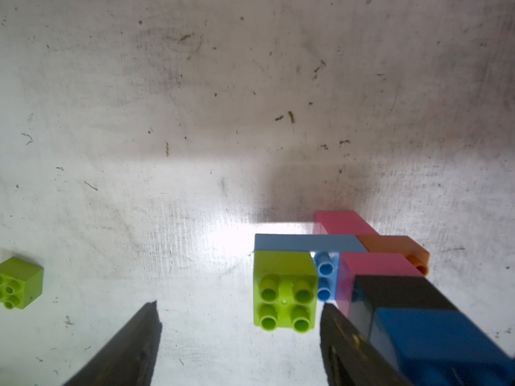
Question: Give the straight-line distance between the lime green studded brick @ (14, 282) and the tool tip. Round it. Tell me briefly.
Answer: Distance is 22 centimeters.

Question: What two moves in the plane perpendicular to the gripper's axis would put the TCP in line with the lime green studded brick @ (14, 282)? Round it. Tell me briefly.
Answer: You'd move 20 centimeters left and 6 centimeters down.

